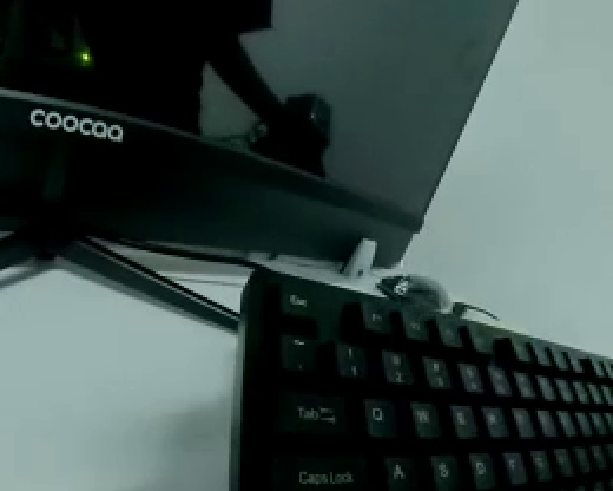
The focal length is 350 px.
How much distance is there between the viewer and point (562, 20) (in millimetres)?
611

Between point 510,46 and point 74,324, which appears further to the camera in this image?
point 510,46

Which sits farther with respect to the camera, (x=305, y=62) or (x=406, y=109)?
(x=406, y=109)

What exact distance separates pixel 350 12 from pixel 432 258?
646mm

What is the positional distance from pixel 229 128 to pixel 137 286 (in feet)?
0.411

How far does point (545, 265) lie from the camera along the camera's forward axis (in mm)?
610

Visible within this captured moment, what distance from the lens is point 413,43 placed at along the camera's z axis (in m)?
0.265

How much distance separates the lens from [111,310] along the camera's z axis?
0.220 metres

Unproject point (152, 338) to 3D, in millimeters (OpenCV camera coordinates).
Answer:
(-97, 55, 208)

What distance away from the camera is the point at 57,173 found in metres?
0.234

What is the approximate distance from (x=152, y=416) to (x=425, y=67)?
315 mm

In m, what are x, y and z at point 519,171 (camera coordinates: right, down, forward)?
(0.427, -0.167, 0.663)

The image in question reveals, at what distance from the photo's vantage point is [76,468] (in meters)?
0.112

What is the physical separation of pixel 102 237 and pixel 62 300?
9.3 centimetres

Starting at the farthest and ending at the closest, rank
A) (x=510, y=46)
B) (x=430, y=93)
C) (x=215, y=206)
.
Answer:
1. (x=510, y=46)
2. (x=215, y=206)
3. (x=430, y=93)

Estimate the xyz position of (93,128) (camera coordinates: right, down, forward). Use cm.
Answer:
(-10.3, -6.0, 16.4)

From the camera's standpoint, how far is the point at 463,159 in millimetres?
752

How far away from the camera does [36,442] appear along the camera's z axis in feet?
0.374

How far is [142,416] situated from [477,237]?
72.5 cm

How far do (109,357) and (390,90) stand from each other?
0.872 feet

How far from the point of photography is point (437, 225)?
2.576ft

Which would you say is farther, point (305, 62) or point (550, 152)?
point (550, 152)

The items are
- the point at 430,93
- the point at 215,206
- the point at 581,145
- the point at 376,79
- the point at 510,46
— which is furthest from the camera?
the point at 510,46
